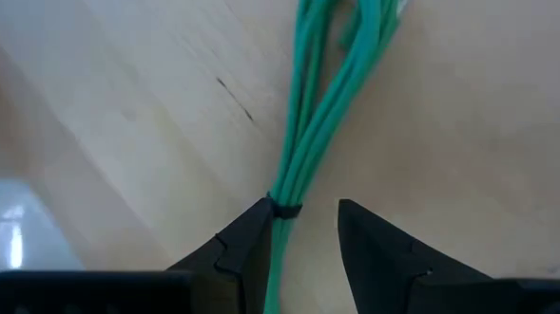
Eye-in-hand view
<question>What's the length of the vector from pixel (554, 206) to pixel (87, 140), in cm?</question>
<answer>19.1 cm</answer>
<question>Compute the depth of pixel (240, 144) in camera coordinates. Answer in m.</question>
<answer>0.127 m</answer>
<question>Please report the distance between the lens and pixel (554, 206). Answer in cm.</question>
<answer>10.6 cm</answer>
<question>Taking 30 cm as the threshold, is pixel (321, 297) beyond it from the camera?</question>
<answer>no</answer>
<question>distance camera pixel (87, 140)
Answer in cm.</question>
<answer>14.4 cm</answer>
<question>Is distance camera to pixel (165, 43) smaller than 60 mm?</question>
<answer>no</answer>
